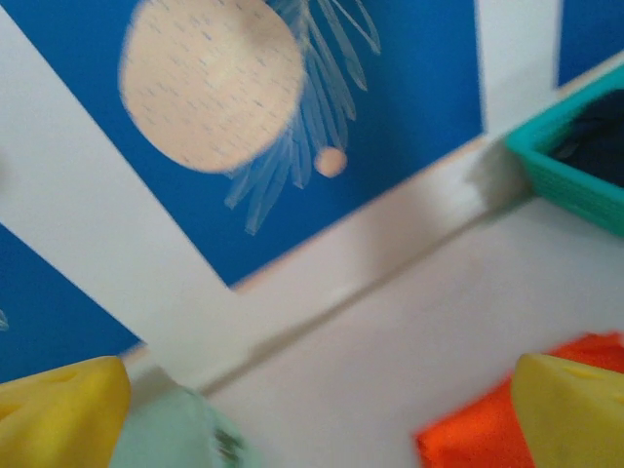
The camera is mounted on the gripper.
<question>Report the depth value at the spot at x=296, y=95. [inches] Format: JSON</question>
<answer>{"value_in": 15.7}</answer>
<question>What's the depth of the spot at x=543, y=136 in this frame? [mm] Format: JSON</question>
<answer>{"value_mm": 546}</answer>
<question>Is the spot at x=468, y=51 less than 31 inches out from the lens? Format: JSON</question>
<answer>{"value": true}</answer>
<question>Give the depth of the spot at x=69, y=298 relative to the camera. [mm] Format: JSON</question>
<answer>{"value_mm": 409}</answer>
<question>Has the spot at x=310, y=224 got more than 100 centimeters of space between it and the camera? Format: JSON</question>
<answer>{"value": false}</answer>
